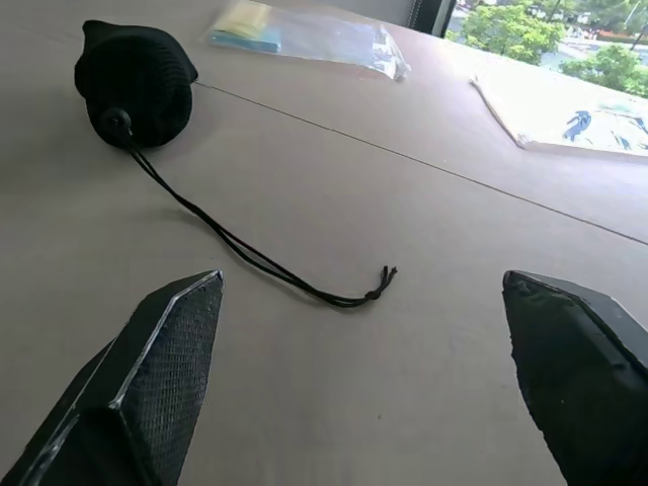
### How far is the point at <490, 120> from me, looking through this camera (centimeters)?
That's 47.1 cm.

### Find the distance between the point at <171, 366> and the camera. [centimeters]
Roughly 7.1 cm from the viewpoint.

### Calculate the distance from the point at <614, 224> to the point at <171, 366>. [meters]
The distance is about 0.399 m.

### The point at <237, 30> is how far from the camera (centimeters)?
Roughly 49.7 cm from the viewpoint.

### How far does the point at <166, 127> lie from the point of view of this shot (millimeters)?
Its depth is about 280 mm.

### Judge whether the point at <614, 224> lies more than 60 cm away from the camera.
No.

